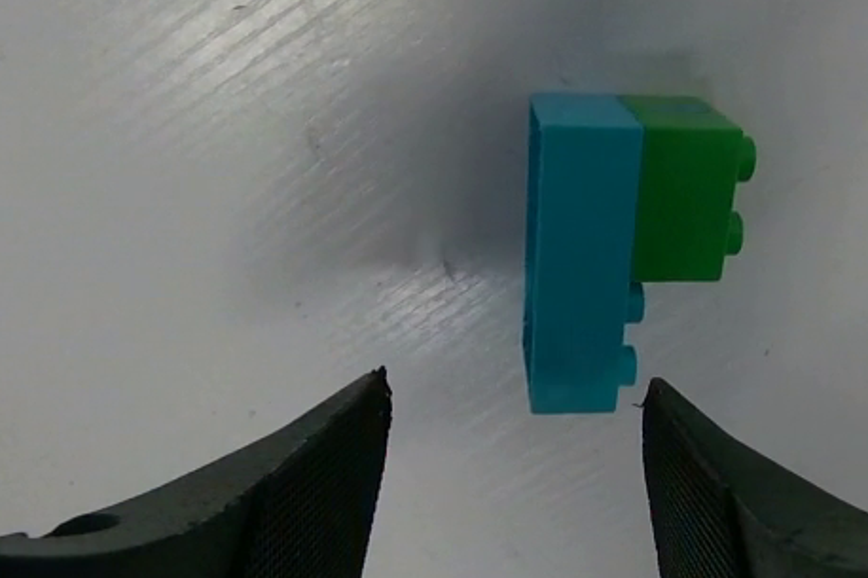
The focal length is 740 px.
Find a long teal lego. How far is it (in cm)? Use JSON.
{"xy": [588, 141], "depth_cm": 13.8}
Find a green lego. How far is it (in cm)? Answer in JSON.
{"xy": [698, 160], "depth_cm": 14.2}
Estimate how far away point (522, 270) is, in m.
0.183
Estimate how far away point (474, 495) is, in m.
0.213
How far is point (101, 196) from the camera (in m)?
0.168
